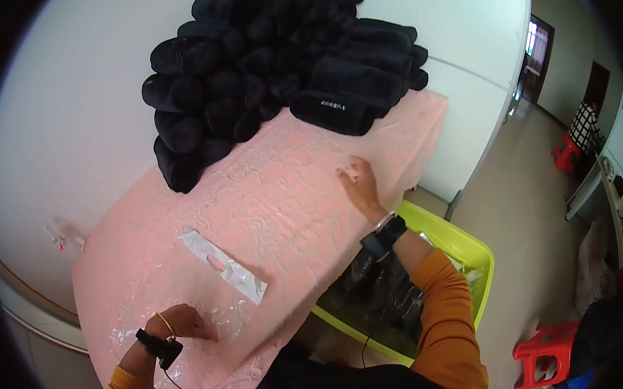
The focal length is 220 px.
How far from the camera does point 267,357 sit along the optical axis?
1.372 ft

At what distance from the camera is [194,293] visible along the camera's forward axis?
396 mm

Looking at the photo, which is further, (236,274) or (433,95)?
(433,95)

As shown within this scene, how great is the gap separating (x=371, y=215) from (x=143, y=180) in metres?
0.838

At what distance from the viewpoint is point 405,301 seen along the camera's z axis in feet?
2.259

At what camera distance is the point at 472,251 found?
70.5 cm

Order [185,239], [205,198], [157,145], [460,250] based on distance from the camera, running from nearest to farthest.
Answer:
[185,239] < [205,198] < [157,145] < [460,250]

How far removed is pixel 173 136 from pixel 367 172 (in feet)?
1.667

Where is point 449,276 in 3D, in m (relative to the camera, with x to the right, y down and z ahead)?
(0.227, 0.134, 0.286)

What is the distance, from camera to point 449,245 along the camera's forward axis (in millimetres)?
813

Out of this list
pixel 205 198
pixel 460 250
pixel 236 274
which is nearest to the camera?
pixel 236 274

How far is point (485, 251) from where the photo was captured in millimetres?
648

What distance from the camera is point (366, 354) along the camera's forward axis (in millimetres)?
804

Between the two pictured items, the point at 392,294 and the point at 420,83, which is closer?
the point at 392,294

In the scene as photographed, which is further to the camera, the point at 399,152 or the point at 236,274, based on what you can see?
the point at 399,152

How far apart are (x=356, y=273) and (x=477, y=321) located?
519 mm

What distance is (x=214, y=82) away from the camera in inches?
20.29

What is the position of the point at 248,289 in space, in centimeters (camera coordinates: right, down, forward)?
(-13.0, 19.4, 40.0)

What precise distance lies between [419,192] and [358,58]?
1023 millimetres

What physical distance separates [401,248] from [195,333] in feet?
1.440

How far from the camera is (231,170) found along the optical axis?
0.636 metres

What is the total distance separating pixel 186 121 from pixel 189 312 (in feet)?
1.572

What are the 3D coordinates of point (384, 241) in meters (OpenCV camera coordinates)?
(0.135, 0.087, 0.380)
